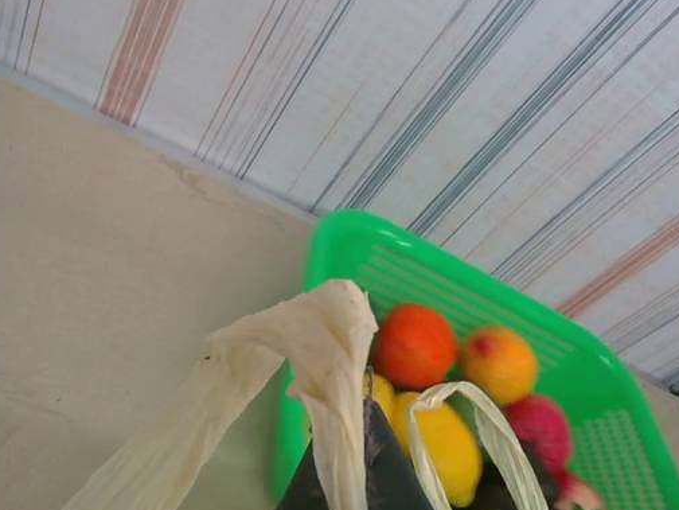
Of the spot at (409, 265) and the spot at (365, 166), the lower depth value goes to the spot at (409, 265).
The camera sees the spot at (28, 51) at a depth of 0.482 m.
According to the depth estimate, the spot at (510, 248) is 0.646 m from the camera.
